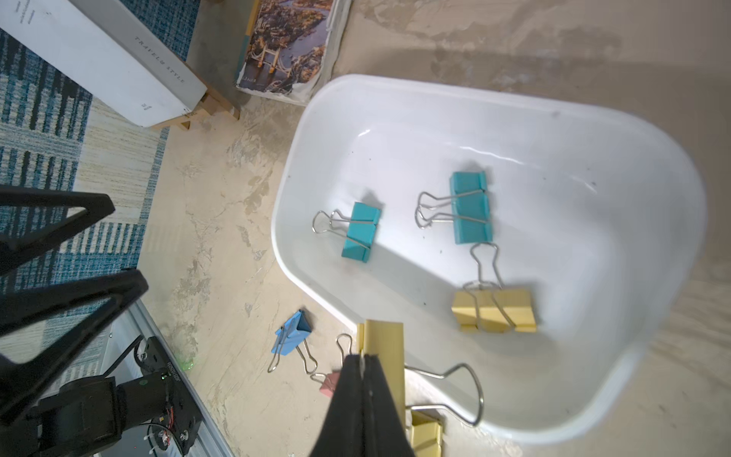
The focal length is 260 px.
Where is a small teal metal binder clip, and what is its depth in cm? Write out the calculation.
Pixel: (468, 184)
Edges: (415, 211), (489, 206)
Apparent span = √((489 − 415)² + (211 − 206)²) = 74 px
Actual span ≈ 6.0 cm
Depth = focal length × actual span / apparent span = 260 × 6.0 / 74 = 21.1 cm
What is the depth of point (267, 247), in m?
0.345
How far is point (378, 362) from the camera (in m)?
0.089
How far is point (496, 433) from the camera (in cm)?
13.5
